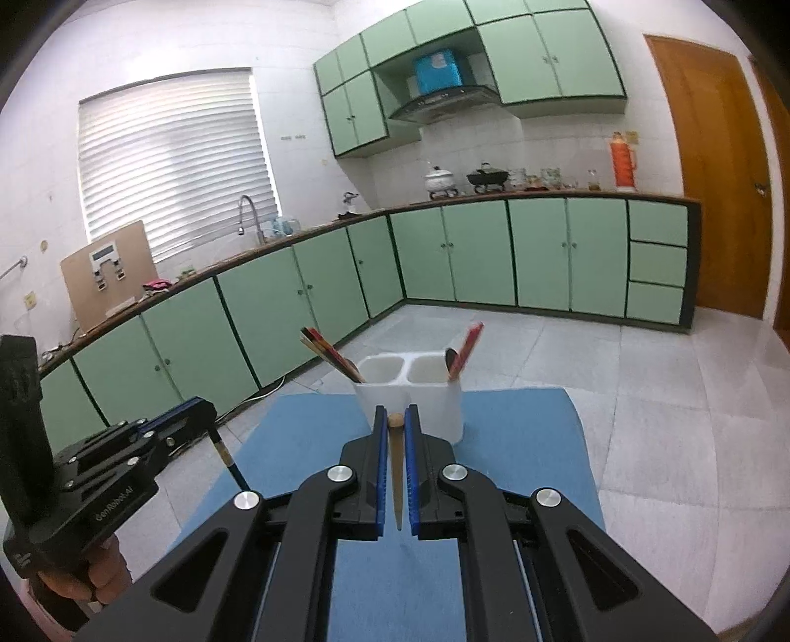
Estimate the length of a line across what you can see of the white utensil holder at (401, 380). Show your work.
Real size ~ 14.1 cm
Opposite edges: (358, 399), (461, 397)
Size in pixels = sqrt((461 - 358)**2 + (399 - 397)**2) = 103 px
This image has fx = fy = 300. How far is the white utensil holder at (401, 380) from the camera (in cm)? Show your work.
Depth = focal length * real size / size in pixels = 300 * 14.1 / 103 = 41.1 cm
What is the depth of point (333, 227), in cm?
180.9
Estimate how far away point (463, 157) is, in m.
2.085
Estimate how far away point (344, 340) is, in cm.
207.7
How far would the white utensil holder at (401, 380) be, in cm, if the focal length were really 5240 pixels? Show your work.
Depth = focal length * real size / size in pixels = 5240 * 14.1 / 103 = 717.3 cm
